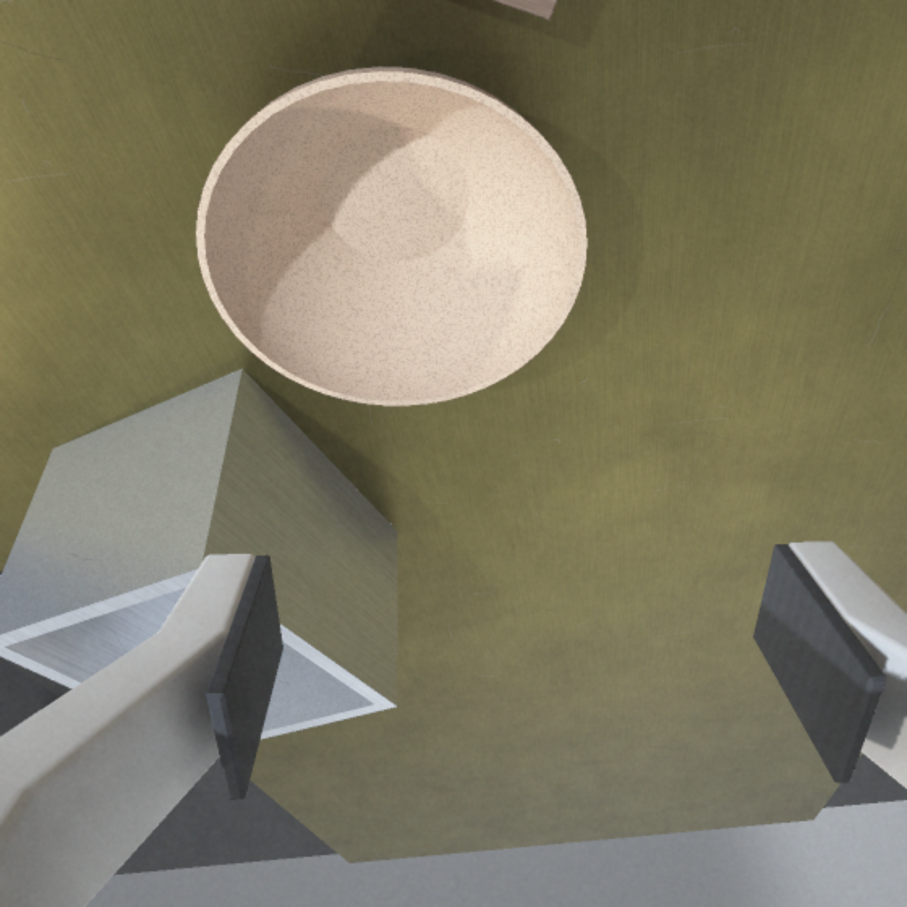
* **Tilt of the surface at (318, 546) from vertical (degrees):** 0
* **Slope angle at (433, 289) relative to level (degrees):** 44
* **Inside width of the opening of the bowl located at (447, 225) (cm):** 11.8
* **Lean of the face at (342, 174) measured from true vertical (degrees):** 90
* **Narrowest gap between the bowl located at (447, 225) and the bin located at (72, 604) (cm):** 4.8
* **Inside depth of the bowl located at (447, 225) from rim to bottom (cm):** 4.4
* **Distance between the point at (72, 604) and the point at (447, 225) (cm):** 20.1
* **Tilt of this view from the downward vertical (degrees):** 49
